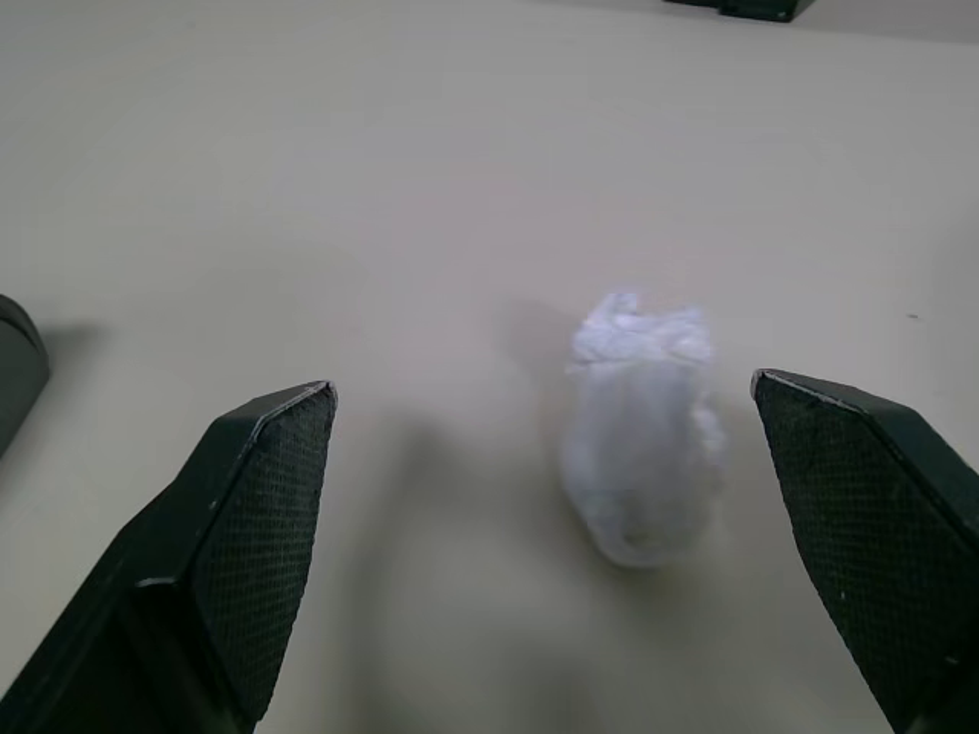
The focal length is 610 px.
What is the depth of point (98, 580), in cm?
5.6
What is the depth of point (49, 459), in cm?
13.4
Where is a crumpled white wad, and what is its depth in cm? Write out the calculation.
Location: (641, 444)
Opposite edges: (631, 566), (656, 313)
Size in pixels = √((656 - 631)² + (566 - 313)²) = 254 px
Real size ≈ 4.9 cm
Distance from the camera = focal length · real size / size in pixels = 610 · 4.9 / 254 = 11.8 cm
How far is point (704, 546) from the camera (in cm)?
10.7
